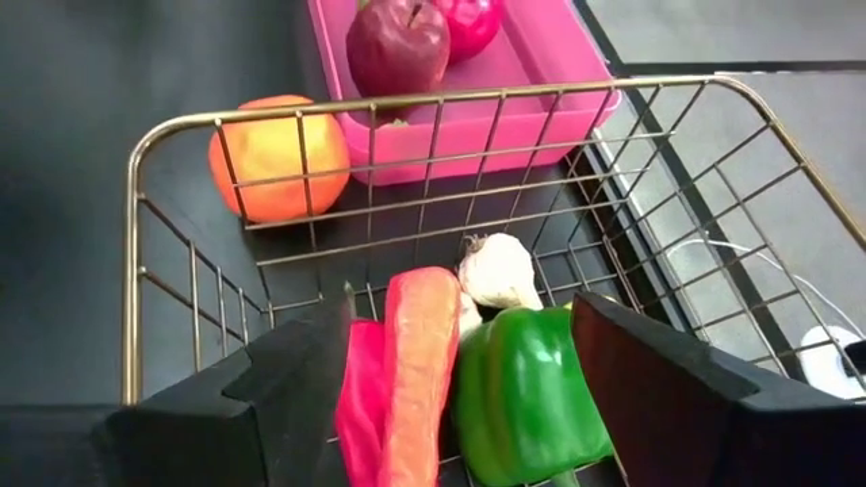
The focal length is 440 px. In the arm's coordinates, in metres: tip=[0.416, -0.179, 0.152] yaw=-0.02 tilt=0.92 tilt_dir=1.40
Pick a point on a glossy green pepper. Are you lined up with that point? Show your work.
Glossy green pepper: pixel (521, 392)
Where the gripper would land if it went straight down: (414, 395)
Gap right in the image ≈ 0.044 m
Gap up in the image ≈ 0.001 m
Image right, in the arm's axes = (cos(yaw), sin(yaw)) = (cos(-0.02), sin(-0.02)) = (1.000, -0.020)
Image up, in the arm's axes = (-sin(yaw), cos(yaw)) = (0.020, 1.000)
Move = gap right * image right + gap up * image up = 0.044 * (1.000, -0.020) + 0.001 * (0.020, 1.000) = (0.044, 0.000) m
Goal = tip + move = (0.416, -0.179) + (0.044, 0.000) = (0.460, -0.179) m
Distance to move = sqrt(0.044^2 + 0.000^2) = 0.044 m
Lined up (within 0.02 m)? 0.044 >= 0.02, so no
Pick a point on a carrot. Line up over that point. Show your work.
Carrot: pixel (417, 379)
Where the gripper would land if it went straight down: (414, 395)
Gap right in the image ≈ 0.002 m
Gap up in the image ≈ 0.007 m
Image right, in the arm's axes = (cos(yaw), sin(yaw)) = (cos(-0.02), sin(-0.02)) = (1.000, -0.020)
Image up, in the arm's axes = (-sin(yaw), cos(yaw)) = (0.020, 1.000)
Move = gap right * image right + gap up * image up = 0.002 * (1.000, -0.020) + 0.007 * (0.020, 1.000) = (0.002, 0.007) m
Goal = tip + move = (0.416, -0.179) + (0.002, 0.007) = (0.418, -0.172) m
Distance to move = sqrt(0.002^2 + 0.007^2) = 0.007 m
Lined up before moving (within 0.02 m)? 0.007 < 0.02, so yes
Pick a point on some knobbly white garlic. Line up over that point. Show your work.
Knobbly white garlic: pixel (498, 271)
Where the gripper would land if it went straight down: (414, 395)
Gap right in the image ≈ 0.049 m
Gap up in the image ≈ 0.072 m
Image right, in the arm's axes = (cos(yaw), sin(yaw)) = (cos(-0.02), sin(-0.02)) = (1.000, -0.020)
Image up, in the arm's axes = (-sin(yaw), cos(yaw)) = (0.020, 1.000)
Move = gap right * image right + gap up * image up = 0.049 * (1.000, -0.020) + 0.072 * (0.020, 1.000) = (0.050, 0.071) m
Goal = tip + move = (0.416, -0.179) + (0.050, 0.071) = (0.466, -0.108) m
Distance to move = sqrt(0.050^2 + 0.071^2) = 0.087 m
Lined up before moving (within 0.02 m)? 0.087 >= 0.02, so no
